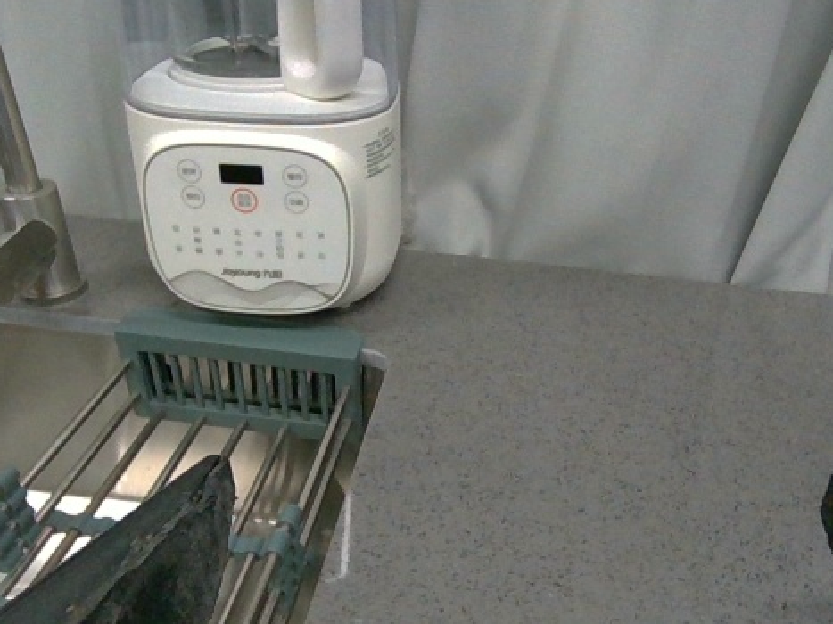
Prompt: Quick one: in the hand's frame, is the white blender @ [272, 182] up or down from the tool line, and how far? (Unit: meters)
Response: down: 0.077

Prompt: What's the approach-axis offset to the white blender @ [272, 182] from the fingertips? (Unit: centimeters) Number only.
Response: 40.0

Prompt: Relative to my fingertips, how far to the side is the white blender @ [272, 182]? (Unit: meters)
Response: left: 0.136

